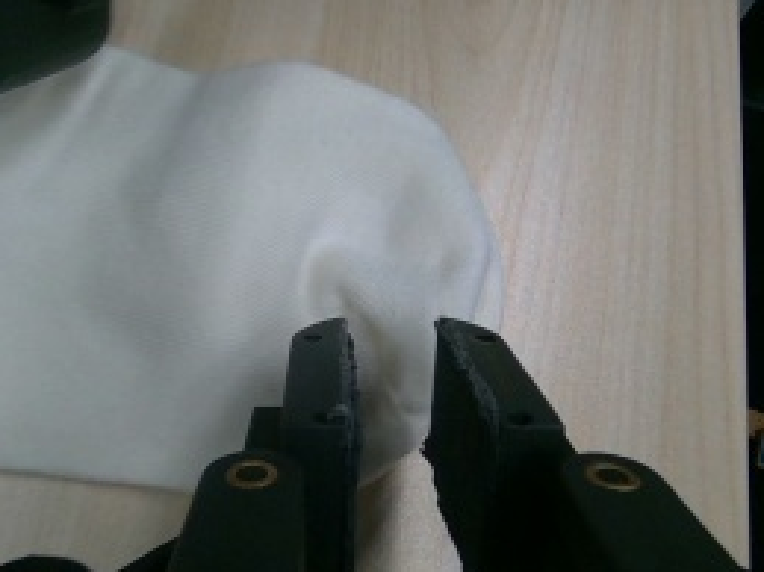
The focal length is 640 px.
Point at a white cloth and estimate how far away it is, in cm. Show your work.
Position in the image: (78, 240)
Endpoints: (47, 471), (123, 50)
Size in the image = sqrt((123 - 47)**2 + (471 - 50)**2) = 428 px
Real size ~ 8.6 cm
Distance from the camera = focal length * real size / size in the image = 640 * 8.6 / 428 = 12.9 cm
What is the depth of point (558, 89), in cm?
14.9
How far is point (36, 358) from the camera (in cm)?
11.6
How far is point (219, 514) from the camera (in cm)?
6.2
